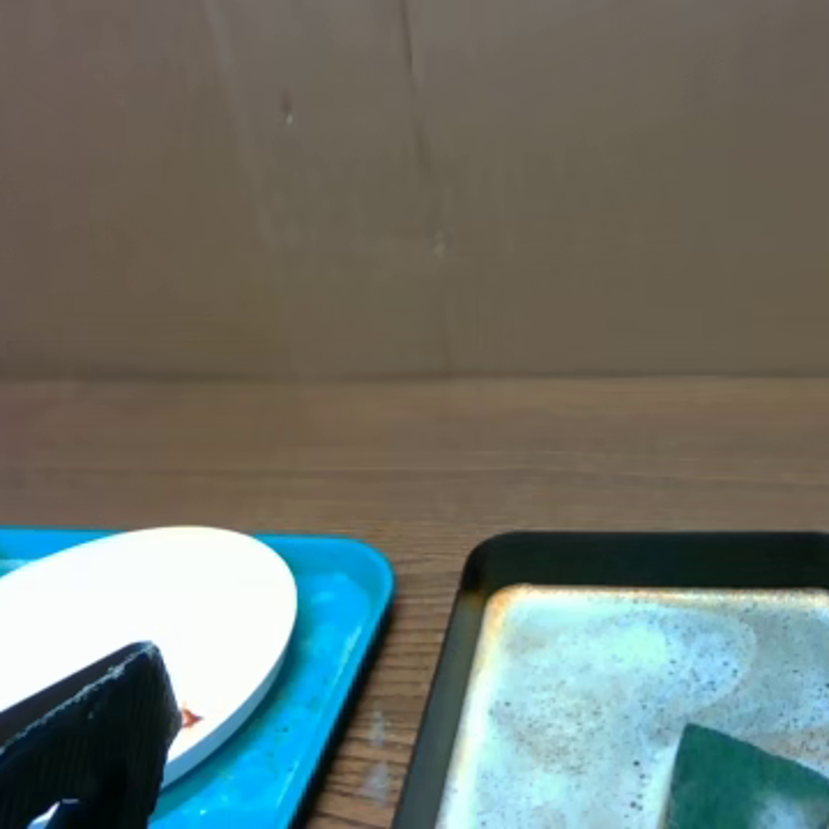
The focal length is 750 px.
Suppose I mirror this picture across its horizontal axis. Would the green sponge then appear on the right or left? Right.
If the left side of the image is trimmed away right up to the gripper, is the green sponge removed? No.
